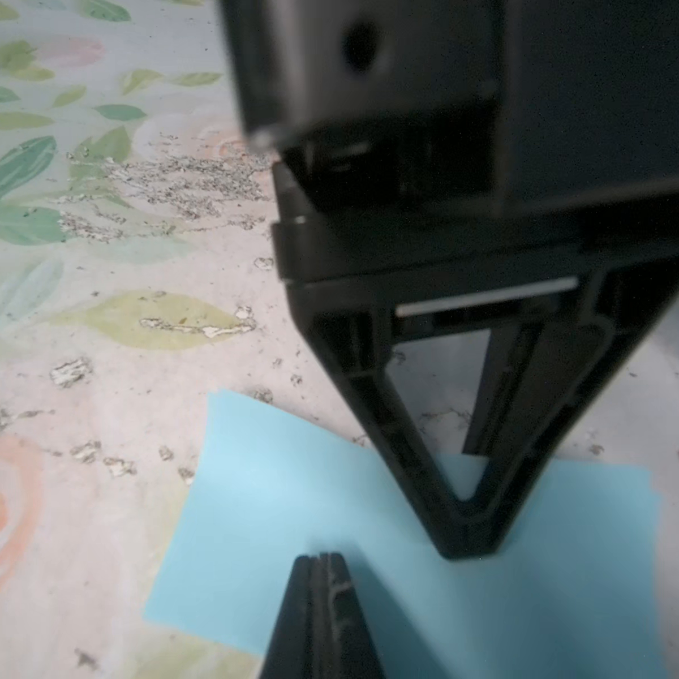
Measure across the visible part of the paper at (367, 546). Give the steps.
Real size ≈ 13.1 cm
Endpoints: (183, 512), (654, 599)
Size in the image = √((654 - 183)² + (599 - 512)²) = 479 px
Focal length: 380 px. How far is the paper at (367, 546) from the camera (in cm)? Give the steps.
Distance = focal length · real size / size in the image = 380 · 13.1 / 479 = 10.4 cm
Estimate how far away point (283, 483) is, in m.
0.11
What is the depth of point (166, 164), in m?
0.19
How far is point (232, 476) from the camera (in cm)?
11.3
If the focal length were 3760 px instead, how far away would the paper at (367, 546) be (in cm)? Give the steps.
Distance = focal length · real size / size in the image = 3760 · 13.1 / 479 = 102.8 cm
